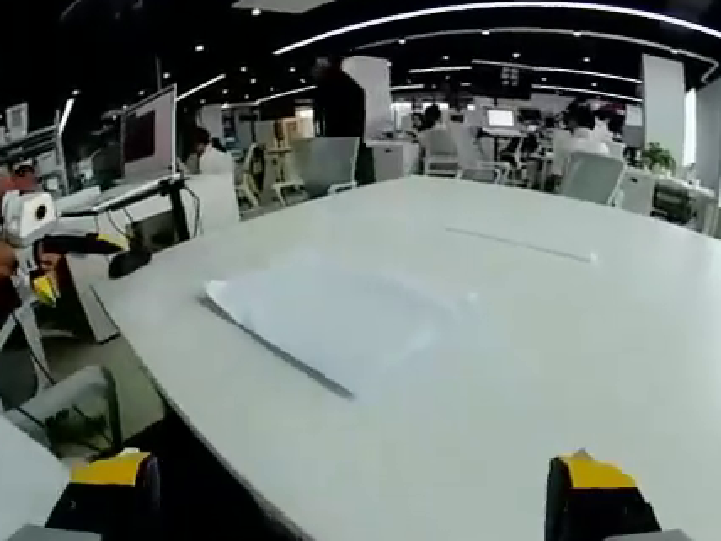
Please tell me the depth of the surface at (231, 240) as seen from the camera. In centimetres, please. 70.9 centimeters.
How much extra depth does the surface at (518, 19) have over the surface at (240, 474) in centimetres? 370.9 centimeters.
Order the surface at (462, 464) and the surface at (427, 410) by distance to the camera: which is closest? The surface at (462, 464).
